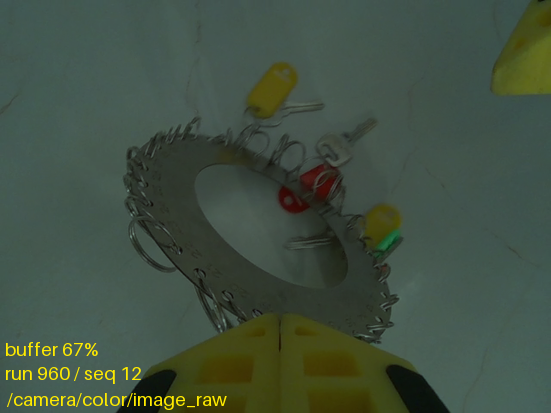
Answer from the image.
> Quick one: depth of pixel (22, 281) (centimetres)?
19.3
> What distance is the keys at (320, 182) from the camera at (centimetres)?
23.5
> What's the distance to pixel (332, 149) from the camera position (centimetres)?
24.4
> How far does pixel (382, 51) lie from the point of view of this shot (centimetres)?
26.6
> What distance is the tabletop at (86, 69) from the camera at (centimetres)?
21.9
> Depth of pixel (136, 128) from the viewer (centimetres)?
22.0
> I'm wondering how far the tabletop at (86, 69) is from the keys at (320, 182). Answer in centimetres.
17.2
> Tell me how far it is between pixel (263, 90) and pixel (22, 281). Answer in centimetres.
19.0
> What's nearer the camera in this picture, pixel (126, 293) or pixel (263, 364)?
pixel (263, 364)
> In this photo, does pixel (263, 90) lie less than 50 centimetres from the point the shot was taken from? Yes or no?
Yes
